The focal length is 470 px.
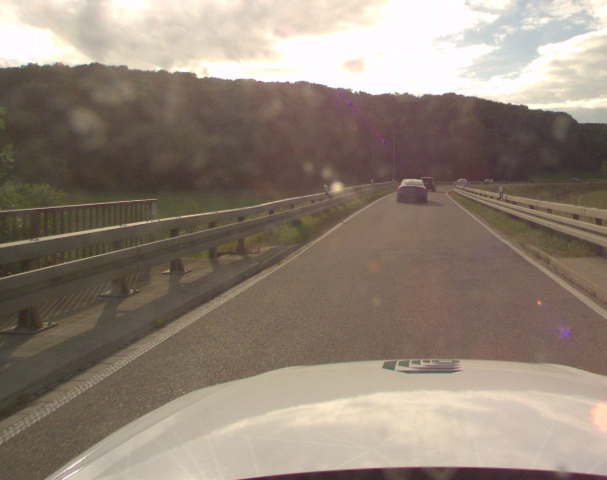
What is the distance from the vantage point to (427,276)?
6955 mm

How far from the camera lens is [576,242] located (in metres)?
7.89

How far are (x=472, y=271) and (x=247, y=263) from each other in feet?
11.8

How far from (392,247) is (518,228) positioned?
477 cm

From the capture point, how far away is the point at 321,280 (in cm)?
705

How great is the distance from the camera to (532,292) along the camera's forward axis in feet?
18.8

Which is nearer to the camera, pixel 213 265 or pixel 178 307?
pixel 178 307

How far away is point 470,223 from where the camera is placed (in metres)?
14.3

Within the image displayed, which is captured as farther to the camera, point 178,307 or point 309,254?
point 309,254

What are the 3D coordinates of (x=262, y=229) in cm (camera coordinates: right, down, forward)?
(-88, -28, 1226)

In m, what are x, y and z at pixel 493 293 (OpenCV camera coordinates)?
(2.39, 0.69, 5.72)

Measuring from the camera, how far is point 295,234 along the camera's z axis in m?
11.9

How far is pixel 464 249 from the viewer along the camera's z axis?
944cm

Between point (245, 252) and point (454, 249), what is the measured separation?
4.10 meters

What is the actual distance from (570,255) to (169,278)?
6.08m

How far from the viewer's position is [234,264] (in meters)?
7.98

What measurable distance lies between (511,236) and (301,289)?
6.91 m

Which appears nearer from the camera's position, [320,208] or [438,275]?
[438,275]

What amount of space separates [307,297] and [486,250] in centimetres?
461

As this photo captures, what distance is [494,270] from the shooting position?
706 cm

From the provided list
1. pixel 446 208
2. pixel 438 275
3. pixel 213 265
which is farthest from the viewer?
pixel 446 208

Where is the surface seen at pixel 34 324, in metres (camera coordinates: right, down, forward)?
(-2.36, 0.72, 5.20)

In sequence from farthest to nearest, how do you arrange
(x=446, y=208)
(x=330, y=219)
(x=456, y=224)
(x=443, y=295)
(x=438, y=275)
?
(x=446, y=208) → (x=330, y=219) → (x=456, y=224) → (x=438, y=275) → (x=443, y=295)
